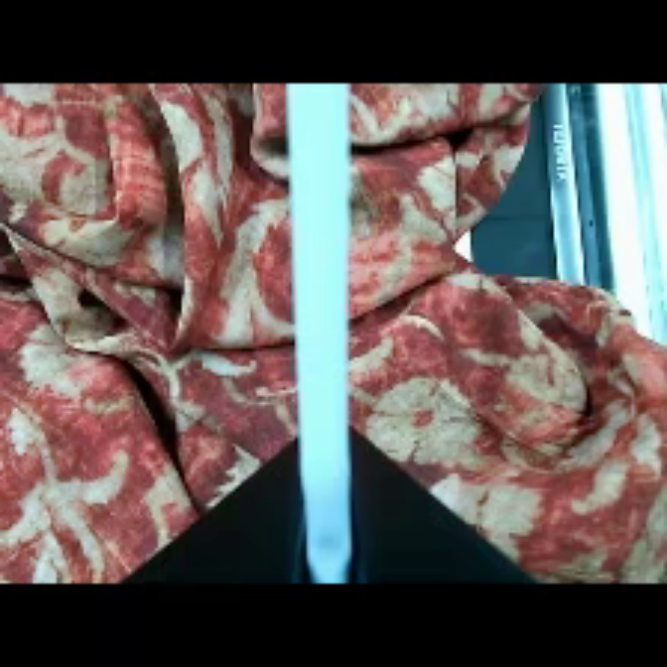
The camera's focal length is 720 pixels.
Query: depth from camera for the point at x=87, y=180
Use a full sentence.
Result: The point at x=87, y=180 sits 27.9cm from the camera.
Query: depth from camera for the point at x=573, y=233
Use a full sentence.
Result: The point at x=573, y=233 sits 34.2cm from the camera.
Query: depth from camera for the point at x=644, y=480
Use a full sentence.
Result: The point at x=644, y=480 sits 24.0cm from the camera.
Query: depth from camera for the point at x=391, y=340
Use a full sentence.
Result: The point at x=391, y=340 sits 27.3cm from the camera.
